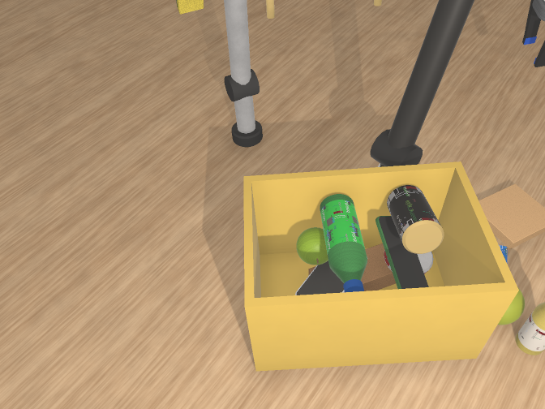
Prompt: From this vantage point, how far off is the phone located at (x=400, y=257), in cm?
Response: 84.3 cm

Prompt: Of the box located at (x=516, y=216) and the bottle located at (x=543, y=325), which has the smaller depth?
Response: the bottle

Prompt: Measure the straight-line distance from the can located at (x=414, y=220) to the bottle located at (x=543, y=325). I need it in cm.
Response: 26.2 cm

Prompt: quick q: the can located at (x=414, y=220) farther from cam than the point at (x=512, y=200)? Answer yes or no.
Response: no

